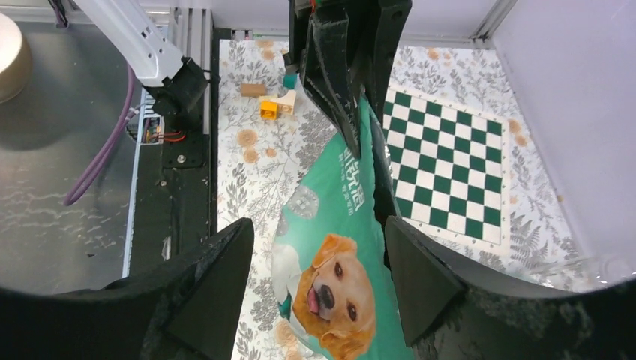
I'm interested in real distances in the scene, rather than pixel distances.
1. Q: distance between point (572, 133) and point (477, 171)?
21 cm
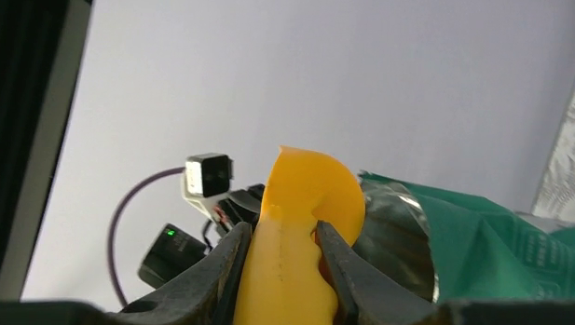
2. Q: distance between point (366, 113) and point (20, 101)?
169 cm
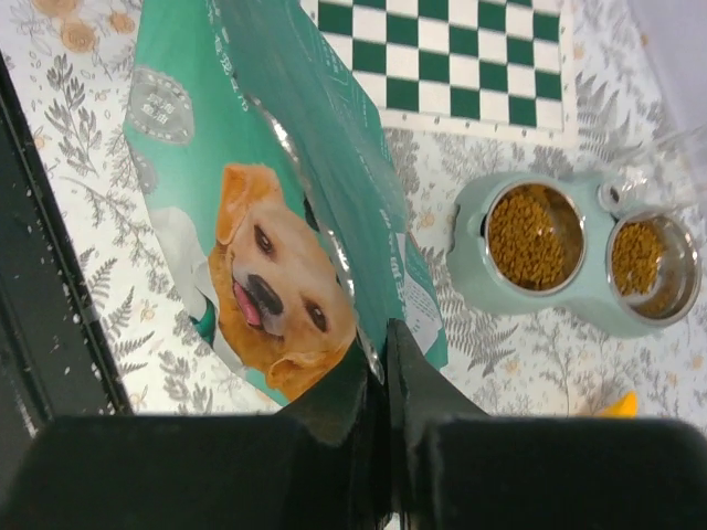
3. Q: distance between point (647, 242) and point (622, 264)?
4 cm
